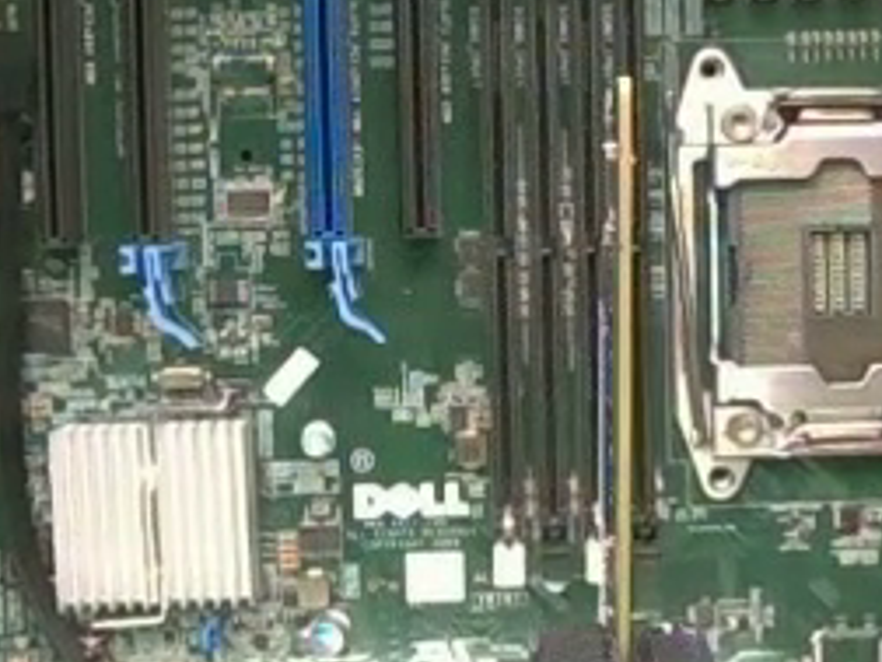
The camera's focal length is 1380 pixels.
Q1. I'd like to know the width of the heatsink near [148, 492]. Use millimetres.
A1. Approximately 45 millimetres

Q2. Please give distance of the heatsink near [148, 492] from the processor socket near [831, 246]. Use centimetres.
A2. Approximately 16.5 centimetres

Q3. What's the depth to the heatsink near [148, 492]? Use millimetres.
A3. Approximately 312 millimetres

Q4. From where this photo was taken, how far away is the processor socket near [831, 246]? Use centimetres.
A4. Approximately 31.8 centimetres

